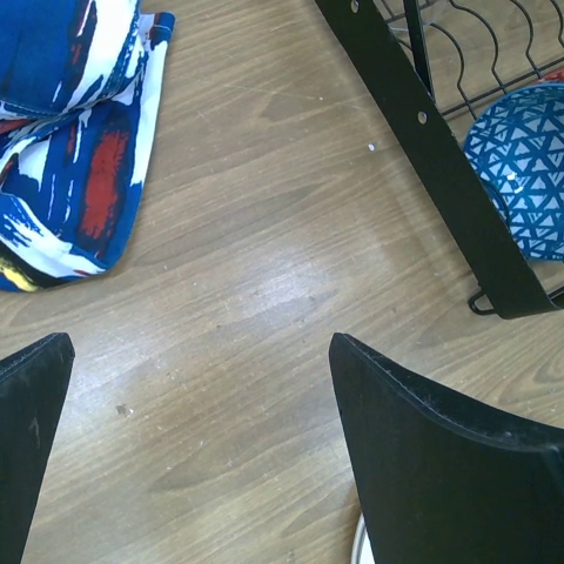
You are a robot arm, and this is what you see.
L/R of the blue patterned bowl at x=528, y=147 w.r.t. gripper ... right
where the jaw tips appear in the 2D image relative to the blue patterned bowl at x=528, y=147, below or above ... below
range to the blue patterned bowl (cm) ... 33.5
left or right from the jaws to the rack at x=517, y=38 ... right
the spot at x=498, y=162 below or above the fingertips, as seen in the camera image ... above
